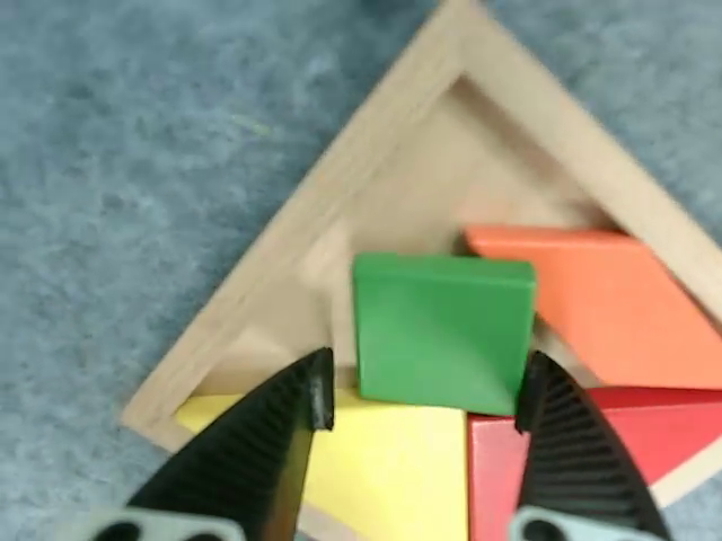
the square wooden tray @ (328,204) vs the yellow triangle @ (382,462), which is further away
yellow triangle

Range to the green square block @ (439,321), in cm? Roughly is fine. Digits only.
11

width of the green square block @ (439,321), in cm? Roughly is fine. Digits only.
4

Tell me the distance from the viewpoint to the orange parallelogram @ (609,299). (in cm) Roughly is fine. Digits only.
11

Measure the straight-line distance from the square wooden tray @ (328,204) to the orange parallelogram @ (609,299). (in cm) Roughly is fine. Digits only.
6

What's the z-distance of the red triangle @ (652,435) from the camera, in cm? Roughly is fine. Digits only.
12

